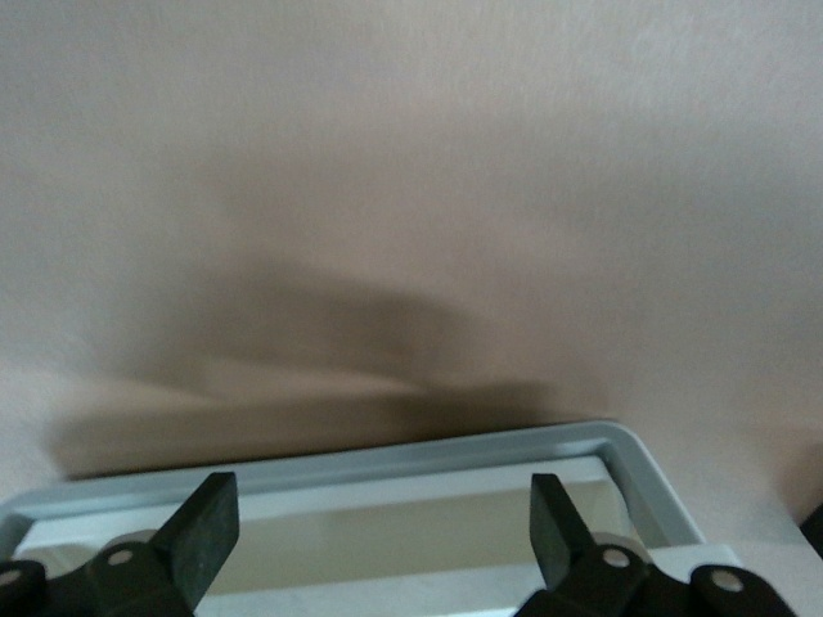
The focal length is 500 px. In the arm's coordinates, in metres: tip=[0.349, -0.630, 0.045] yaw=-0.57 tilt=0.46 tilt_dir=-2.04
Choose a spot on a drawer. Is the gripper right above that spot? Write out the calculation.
Drawer: pixel (386, 456)
Going straight down, the gripper lands at: (383, 393)
Error right in the picture ≈ 0.000 m
Error up in the picture ≈ -0.027 m
Picture right, in the arm's axes = (cos(yaw), sin(yaw)) = (cos(-0.57), sin(-0.57)) = (0.842, -0.540)
Picture up, in the arm's axes = (-sin(yaw), cos(yaw)) = (0.540, 0.842)
Move = error right · picture right + error up · picture up = 0.000 · (0.842, -0.540) + (-0.027) · (0.540, 0.842) = (-0.015, -0.023) m
Target = tip + move = (0.349, -0.630) + (-0.015, -0.023) = (0.334, -0.653) m
Distance to move = √((-0.015)² + (-0.023)²) = 0.027 m
Lined up (within 0.02 m)? 0.027 ≥ 0.02, so no
